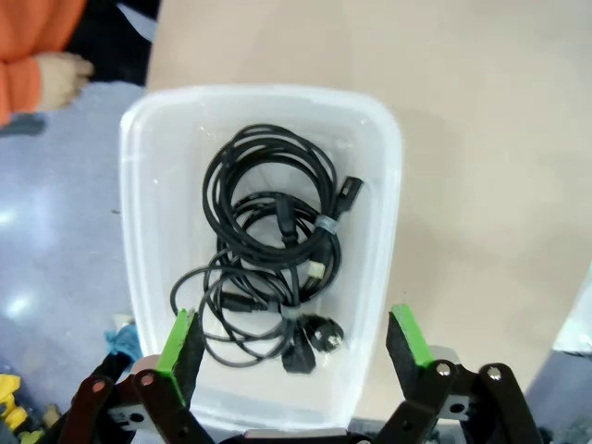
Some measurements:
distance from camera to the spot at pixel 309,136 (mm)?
320 mm

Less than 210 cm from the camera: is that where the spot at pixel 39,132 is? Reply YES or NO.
YES

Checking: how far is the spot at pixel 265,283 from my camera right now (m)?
0.327 m

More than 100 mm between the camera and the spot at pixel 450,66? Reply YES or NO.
YES

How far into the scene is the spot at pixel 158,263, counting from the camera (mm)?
300 mm

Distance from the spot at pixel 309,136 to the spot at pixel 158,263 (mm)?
190 mm

